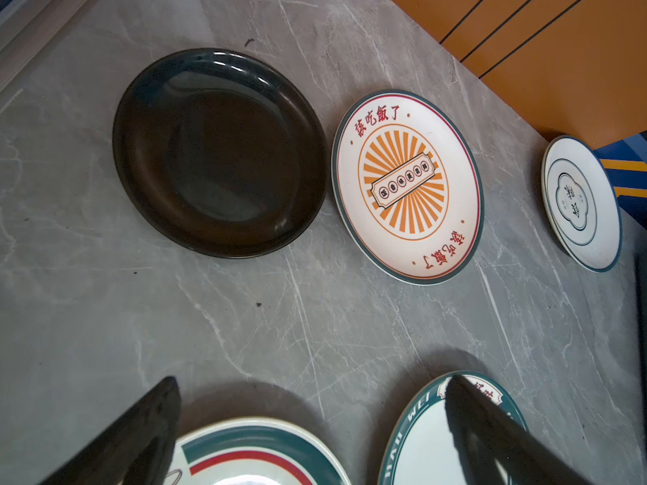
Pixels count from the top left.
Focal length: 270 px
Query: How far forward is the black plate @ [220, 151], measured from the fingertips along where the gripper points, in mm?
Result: 147 millimetres
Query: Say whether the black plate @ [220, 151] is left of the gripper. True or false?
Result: true
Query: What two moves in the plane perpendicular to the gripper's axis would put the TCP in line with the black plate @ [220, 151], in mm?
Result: left by 71 millimetres, up by 48 millimetres
